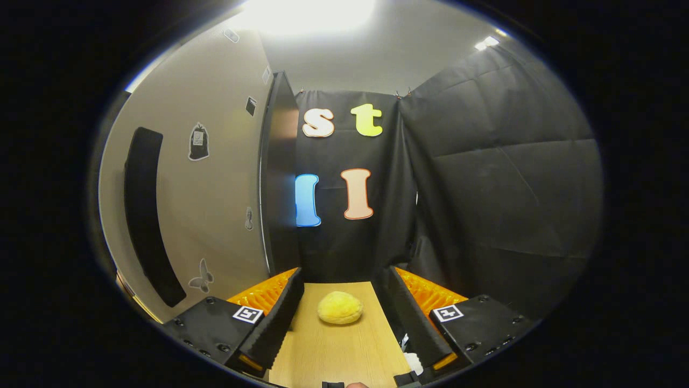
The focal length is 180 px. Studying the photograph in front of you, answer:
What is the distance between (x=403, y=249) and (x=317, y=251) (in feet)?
1.582

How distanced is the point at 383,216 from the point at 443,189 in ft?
1.260

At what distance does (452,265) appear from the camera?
1.923ft

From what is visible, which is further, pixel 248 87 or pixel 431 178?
pixel 431 178

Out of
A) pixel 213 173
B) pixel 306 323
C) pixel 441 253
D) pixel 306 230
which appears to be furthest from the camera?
pixel 306 230

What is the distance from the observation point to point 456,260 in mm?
572

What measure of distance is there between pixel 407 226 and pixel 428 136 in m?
0.544

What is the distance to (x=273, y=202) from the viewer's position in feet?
1.243

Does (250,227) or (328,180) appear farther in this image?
(328,180)

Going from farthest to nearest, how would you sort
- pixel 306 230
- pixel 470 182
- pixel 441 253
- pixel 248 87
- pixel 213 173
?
1. pixel 306 230
2. pixel 441 253
3. pixel 470 182
4. pixel 248 87
5. pixel 213 173

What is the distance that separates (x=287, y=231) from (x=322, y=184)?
1.465 feet

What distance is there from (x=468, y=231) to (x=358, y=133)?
0.800 m

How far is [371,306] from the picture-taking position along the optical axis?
21.61 inches

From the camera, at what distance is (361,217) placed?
0.918m

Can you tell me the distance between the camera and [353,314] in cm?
43.8

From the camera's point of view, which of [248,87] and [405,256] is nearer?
[248,87]

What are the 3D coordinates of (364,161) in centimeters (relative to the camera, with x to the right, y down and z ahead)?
(10.1, -22.9, 92.7)

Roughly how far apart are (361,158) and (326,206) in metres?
0.356

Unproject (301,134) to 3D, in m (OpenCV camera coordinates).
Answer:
(-0.253, -0.398, 0.880)

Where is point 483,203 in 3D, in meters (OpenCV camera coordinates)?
(0.478, 0.024, 0.462)

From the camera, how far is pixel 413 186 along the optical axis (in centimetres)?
89.3

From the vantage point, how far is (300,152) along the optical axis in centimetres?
87.5

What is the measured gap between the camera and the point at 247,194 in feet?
0.947
